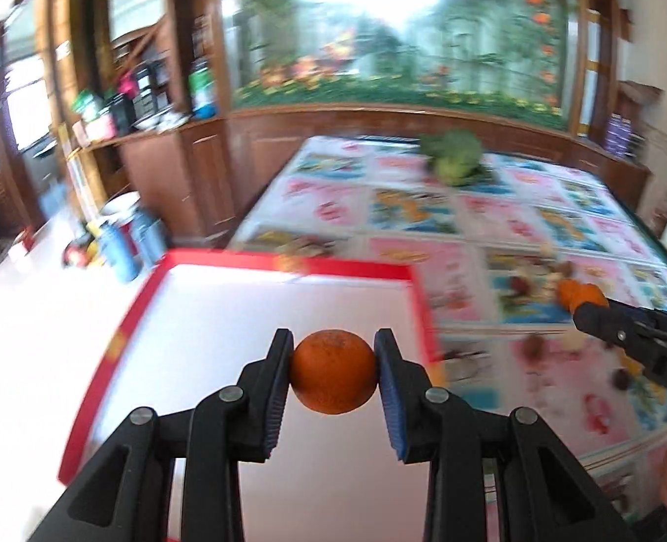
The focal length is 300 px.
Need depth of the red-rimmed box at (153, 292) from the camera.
About 26.3 centimeters.

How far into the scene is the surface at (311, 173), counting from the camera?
About 51.6 centimeters.

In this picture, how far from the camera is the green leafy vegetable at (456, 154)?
About 45.5 centimeters.

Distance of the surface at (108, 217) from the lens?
About 137.2 centimeters.

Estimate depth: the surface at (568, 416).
About 17.3 centimeters.

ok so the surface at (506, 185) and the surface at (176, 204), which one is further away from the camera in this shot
The surface at (176, 204).

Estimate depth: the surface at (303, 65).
About 111.8 centimeters.

